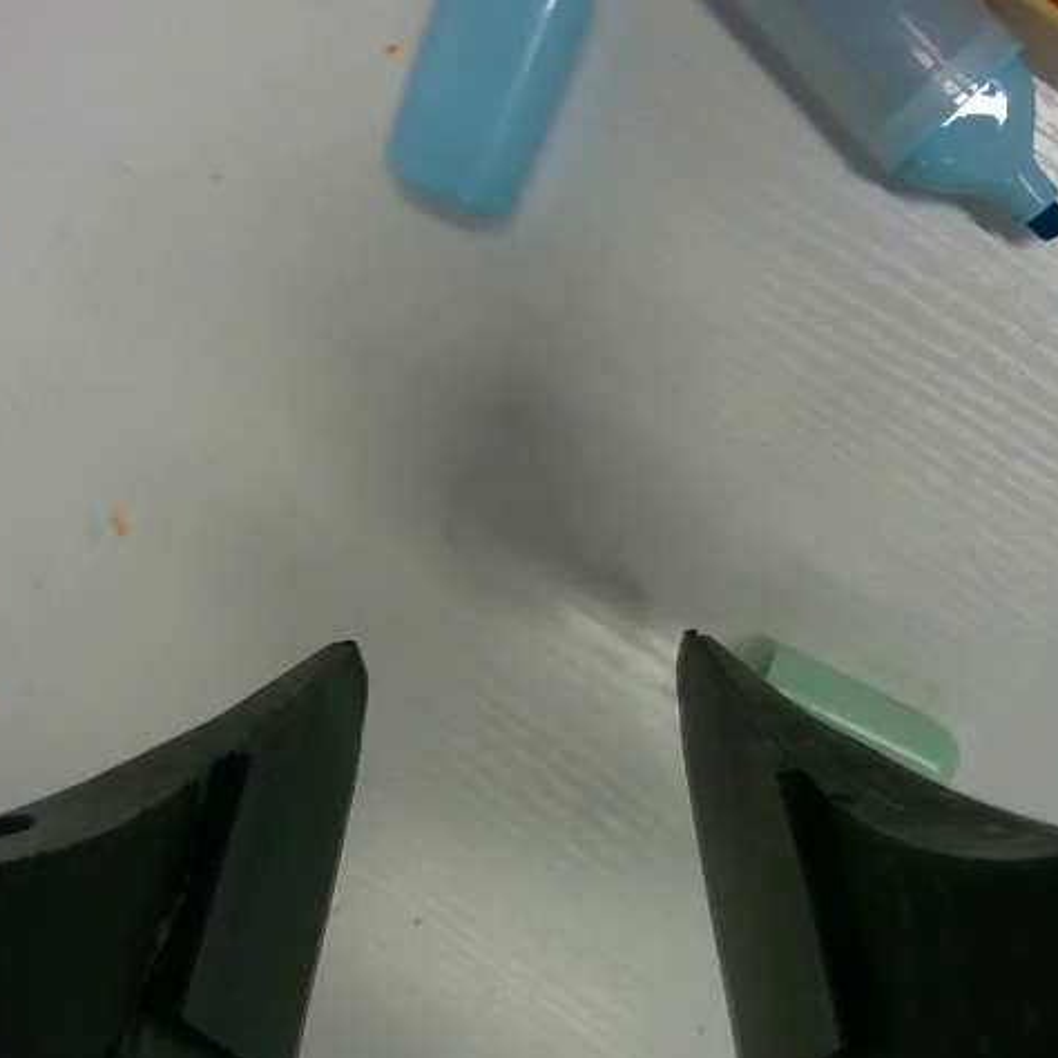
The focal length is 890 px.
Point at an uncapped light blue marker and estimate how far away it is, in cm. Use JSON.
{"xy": [885, 79], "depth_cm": 12.6}
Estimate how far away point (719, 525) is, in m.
0.166
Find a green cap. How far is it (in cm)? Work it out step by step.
Location: (858, 708)
Opposite edges: (766, 665), (957, 761)
Size in the image = √((957 − 766)² + (761 − 665)²) = 214 px
Physical size ≈ 4.1 cm
Distance = focal length × physical size ÷ size in the image = 890 × 4.1 ÷ 214 = 17.1 cm
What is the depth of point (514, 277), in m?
0.160
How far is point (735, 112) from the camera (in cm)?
14.4
